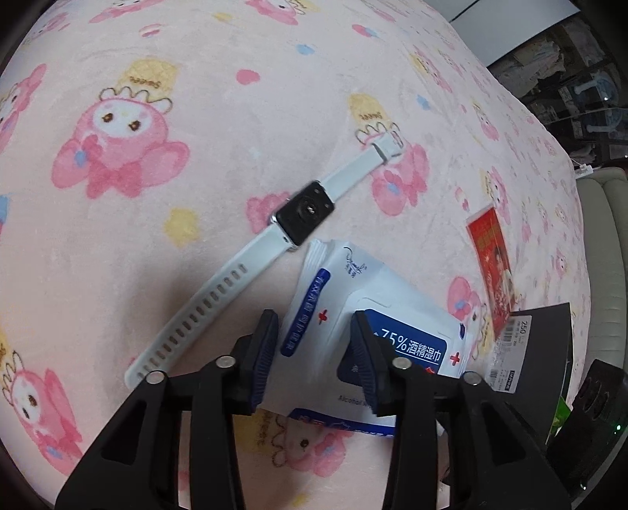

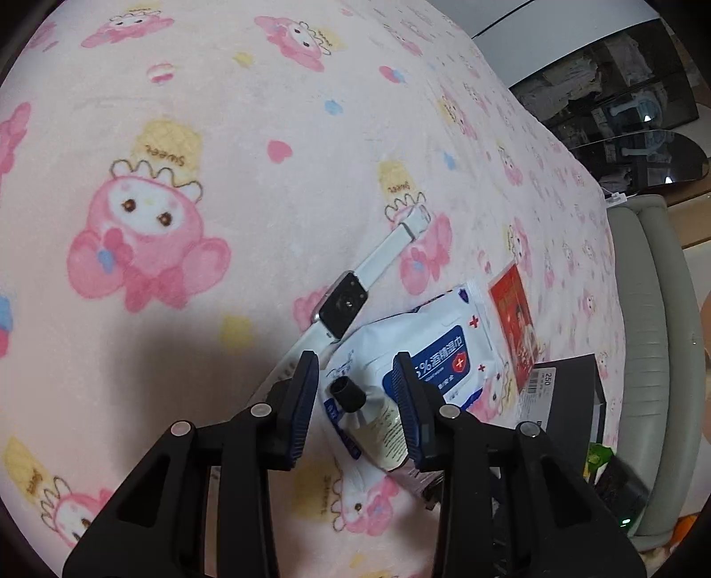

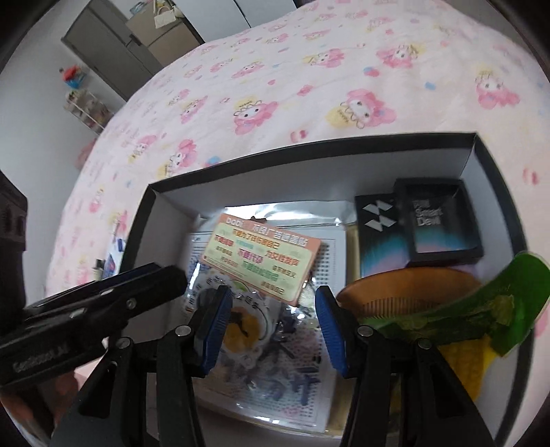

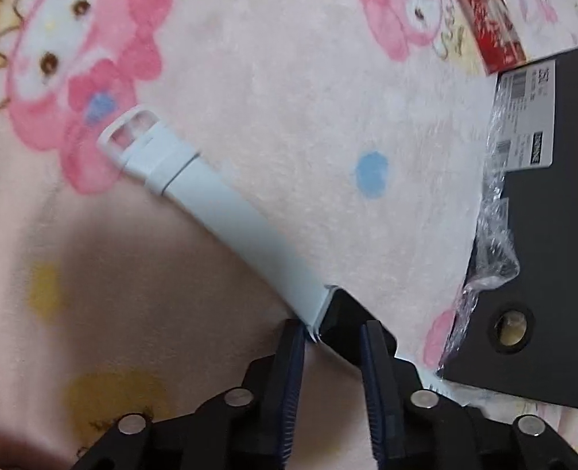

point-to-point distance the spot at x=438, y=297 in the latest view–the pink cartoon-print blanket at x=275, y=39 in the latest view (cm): 13
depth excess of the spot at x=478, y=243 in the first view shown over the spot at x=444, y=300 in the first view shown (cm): 3
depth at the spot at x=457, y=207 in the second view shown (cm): 25
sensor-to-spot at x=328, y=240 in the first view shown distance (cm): 14
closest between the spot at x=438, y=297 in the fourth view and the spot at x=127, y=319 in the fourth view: spot at x=127, y=319 in the fourth view
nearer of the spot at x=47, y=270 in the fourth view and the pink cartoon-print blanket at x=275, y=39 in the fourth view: spot at x=47, y=270 in the fourth view
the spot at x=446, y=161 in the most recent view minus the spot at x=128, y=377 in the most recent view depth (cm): 5
